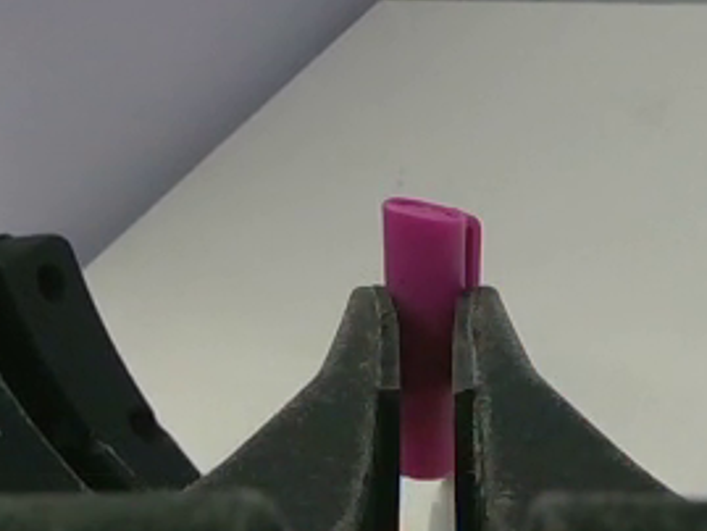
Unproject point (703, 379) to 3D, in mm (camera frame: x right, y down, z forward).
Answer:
(157, 51, 457)

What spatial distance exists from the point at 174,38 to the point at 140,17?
0.035 meters

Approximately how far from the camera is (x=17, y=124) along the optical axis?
0.809m

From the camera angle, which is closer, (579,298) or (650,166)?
(579,298)

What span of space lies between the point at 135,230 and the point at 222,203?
0.276 feet

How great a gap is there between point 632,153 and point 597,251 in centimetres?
8.6

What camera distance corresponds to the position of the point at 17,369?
191 mm

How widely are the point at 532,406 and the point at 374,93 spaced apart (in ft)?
2.426

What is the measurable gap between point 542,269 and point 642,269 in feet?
0.193

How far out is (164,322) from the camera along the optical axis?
710 millimetres

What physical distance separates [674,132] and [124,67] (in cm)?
46.2

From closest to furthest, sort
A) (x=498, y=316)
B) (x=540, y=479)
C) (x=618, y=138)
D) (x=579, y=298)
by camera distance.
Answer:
1. (x=540, y=479)
2. (x=498, y=316)
3. (x=579, y=298)
4. (x=618, y=138)

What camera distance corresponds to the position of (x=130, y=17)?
845 mm

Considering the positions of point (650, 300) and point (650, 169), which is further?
point (650, 169)

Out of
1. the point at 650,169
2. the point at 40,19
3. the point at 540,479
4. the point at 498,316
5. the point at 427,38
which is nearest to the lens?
the point at 540,479

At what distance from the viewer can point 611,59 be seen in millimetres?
698

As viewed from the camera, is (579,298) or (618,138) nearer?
(579,298)

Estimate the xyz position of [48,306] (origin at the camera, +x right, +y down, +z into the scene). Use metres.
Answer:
(-0.056, 0.007, 0.196)

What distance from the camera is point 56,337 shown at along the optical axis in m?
0.194

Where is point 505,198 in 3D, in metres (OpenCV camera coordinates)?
(0.094, -0.042, 0.631)

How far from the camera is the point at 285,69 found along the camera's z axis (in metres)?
0.948

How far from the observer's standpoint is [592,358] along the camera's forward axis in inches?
19.64

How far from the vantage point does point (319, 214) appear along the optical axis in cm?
71.9
